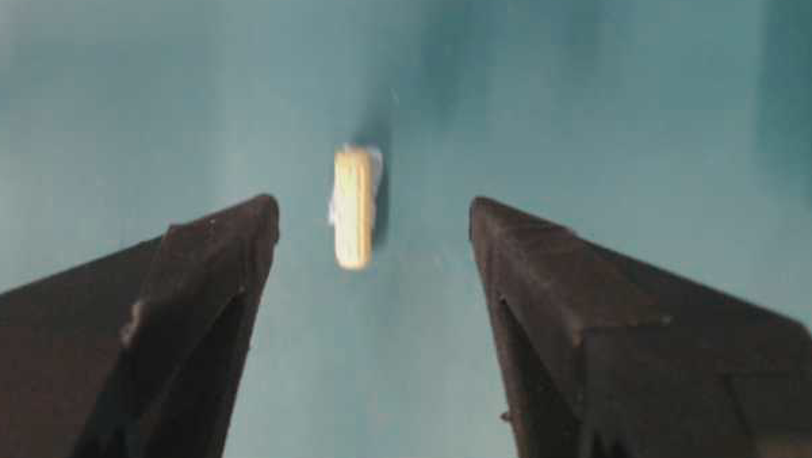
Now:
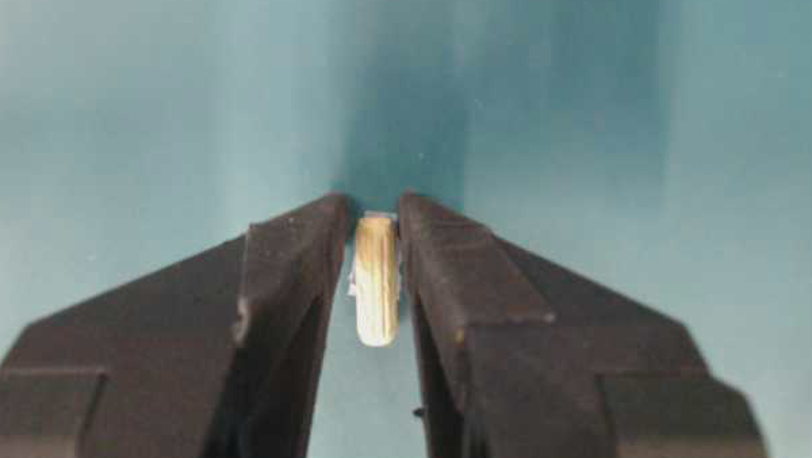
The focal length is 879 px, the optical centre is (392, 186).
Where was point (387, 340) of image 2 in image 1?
[362, 262]
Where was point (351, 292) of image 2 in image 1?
[330, 219]
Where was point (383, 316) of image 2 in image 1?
[359, 239]
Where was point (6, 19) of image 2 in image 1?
out of view
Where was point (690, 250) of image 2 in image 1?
[632, 186]
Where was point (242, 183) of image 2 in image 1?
[235, 119]
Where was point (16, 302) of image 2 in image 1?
[28, 224]
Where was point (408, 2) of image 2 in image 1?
out of view
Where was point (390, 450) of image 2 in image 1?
[363, 364]
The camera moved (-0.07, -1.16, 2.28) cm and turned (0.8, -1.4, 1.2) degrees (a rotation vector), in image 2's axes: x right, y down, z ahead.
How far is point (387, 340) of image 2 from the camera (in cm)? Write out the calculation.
Match in image 1: (362, 262)
Lens distortion: small
With the camera's turn undone = (362, 262) rotated by (-0.8, 1.4, -1.2) degrees = (385, 275)
Parallax in y = 275 - 340 = -65 px
Pixels from centre = 275 - 186 = 89 px
Depth = (focal length * move down - pixels from centre * move ahead) / parallax = (879 * (-1.16) - 89 * 2.28) / (-65) = (-1019.64 - 202.92) / (-65) = -1222.56 / (-65) = 18.8 cm
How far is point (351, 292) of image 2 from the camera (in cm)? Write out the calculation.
Match in image 1: (330, 219)
Lens distortion: small
With the camera's turn undone = (330, 219) rotated by (-0.8, 1.4, -1.2) degrees = (352, 232)
Parallax in y = 232 - 292 = -60 px
Pixels from centre = 232 - 186 = 46 px
Depth = (focal length * move down - pixels from centre * move ahead) / parallax = (879 * (-1.16) - 46 * 2.28) / (-60) = (-1019.64 - 104.88) / (-60) = -1124.52 / (-60) = 18.7 cm
